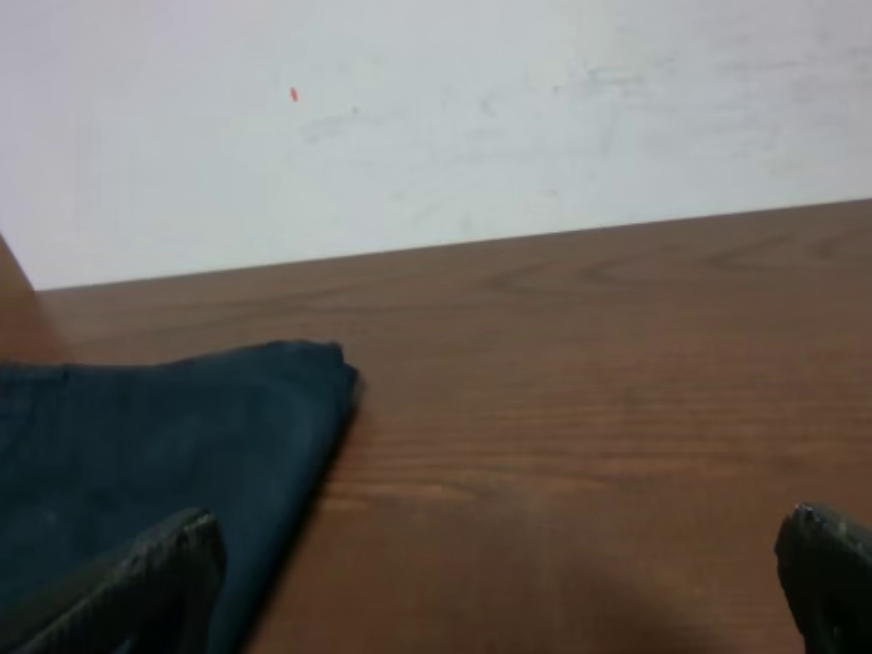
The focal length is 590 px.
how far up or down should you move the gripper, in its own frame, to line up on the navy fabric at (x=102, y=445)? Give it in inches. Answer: 5.7 inches down
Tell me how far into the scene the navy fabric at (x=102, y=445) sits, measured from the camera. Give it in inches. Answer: 13.8 inches
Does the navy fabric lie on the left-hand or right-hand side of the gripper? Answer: left
